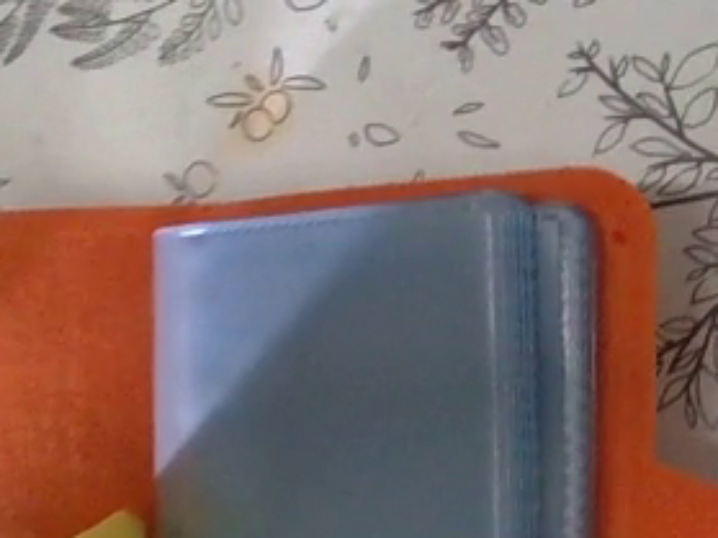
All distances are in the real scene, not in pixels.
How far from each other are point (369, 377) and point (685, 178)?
1.73 inches

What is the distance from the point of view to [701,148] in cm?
12.2

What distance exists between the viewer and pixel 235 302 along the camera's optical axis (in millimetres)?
136

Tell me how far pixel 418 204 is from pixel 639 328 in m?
0.029

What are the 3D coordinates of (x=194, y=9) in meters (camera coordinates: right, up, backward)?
(-0.026, 0.040, -0.156)

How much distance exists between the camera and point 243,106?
0.496 feet

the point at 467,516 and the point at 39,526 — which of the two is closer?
the point at 467,516

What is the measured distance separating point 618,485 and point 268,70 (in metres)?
0.077

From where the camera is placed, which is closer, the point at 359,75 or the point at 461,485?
the point at 461,485

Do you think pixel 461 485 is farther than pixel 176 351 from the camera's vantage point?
No

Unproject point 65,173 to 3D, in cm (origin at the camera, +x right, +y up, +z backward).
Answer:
(-4.9, 1.6, -16.7)

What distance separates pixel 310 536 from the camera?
12.8 centimetres

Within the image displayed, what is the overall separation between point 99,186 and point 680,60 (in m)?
0.090

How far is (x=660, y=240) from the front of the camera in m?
0.123

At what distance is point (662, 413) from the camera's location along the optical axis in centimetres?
12.2

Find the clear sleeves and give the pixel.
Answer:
(330, 449)

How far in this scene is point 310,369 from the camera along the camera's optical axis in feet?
0.425

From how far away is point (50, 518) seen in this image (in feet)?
0.502
